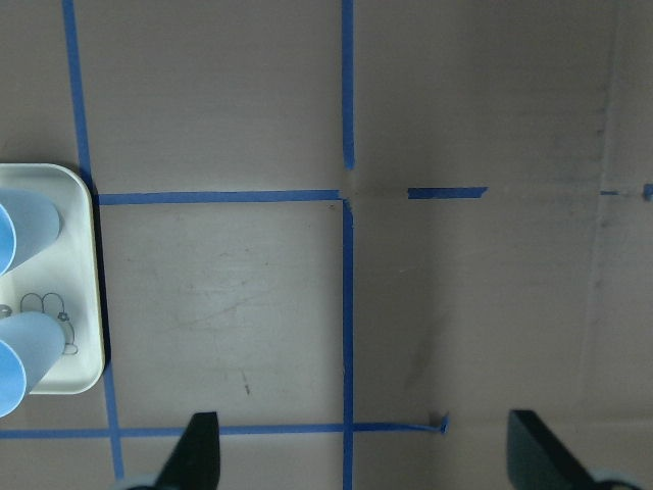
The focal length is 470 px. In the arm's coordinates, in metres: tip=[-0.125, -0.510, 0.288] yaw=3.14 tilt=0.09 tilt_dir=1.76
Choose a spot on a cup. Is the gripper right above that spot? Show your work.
Cup: at (33, 339)
Spot straight below the gripper: (336, 247)
Gap right in the picture ≈ -0.264 m
Gap up in the picture ≈ -0.067 m
Picture right, in the arm's axes = (cos(yaw), sin(yaw)) = (cos(3.14), sin(3.14)) = (-1.000, 0.002)
Picture up, in the arm's axes = (-sin(yaw), cos(yaw)) = (-0.002, -1.000)
Move = gap right × picture right + gap up × picture up = -0.264 × (-1.000, 0.002) + (-0.067) × (-0.002, -1.000) = (0.264, 0.066) m
New position = tip + move = (-0.125, -0.510) + (0.264, 0.066) = (0.139, -0.444) m
Length of the move = √(0.264² + 0.066²) = 0.272 m
Lined up (within 0.02 m)? 0.272 ≥ 0.02, so no
